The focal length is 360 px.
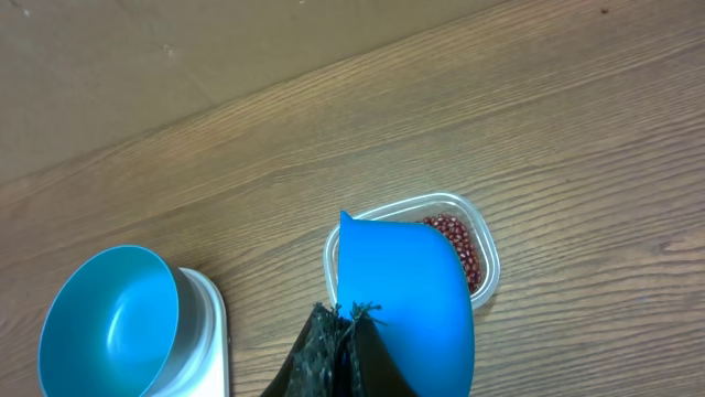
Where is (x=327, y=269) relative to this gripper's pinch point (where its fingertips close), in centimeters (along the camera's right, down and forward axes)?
(-2.1, 3.8, 26.1)

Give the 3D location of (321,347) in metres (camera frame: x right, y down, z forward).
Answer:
(-0.005, 0.029, 0.069)

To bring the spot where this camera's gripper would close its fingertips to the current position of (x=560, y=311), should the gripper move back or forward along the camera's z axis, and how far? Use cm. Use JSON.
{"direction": "forward", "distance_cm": 25.7}

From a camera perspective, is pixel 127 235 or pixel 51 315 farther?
pixel 127 235

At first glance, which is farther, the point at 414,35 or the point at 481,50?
the point at 414,35

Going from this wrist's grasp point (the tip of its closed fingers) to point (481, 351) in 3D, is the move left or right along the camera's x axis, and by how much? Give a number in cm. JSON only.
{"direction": "right", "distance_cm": 13.3}

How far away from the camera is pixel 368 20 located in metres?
0.49

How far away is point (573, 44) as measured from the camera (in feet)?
1.50

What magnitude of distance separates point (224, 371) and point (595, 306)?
394 millimetres

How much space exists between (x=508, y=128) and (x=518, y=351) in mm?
253

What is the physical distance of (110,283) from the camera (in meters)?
0.42

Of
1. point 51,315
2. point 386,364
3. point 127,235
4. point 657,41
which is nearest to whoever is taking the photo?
point 386,364

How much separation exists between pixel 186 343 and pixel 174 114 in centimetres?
37.7

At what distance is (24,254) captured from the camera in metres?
0.57

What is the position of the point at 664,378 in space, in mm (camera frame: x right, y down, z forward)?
(278, 161, 313)

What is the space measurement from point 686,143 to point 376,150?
339mm

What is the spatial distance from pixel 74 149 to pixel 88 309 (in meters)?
0.33

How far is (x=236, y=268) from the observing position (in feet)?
1.51

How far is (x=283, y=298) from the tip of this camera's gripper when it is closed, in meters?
0.35

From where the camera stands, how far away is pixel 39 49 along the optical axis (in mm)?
438

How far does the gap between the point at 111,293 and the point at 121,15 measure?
0.33 meters

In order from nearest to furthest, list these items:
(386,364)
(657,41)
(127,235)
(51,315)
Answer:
(386,364) < (51,315) < (657,41) < (127,235)

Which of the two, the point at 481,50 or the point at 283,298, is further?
the point at 481,50

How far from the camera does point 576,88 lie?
1.422 ft

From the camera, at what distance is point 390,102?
0.49 meters

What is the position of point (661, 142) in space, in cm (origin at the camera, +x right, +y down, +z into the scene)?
(34.0, -5.9, 38.6)

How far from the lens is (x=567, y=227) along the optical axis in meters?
0.38
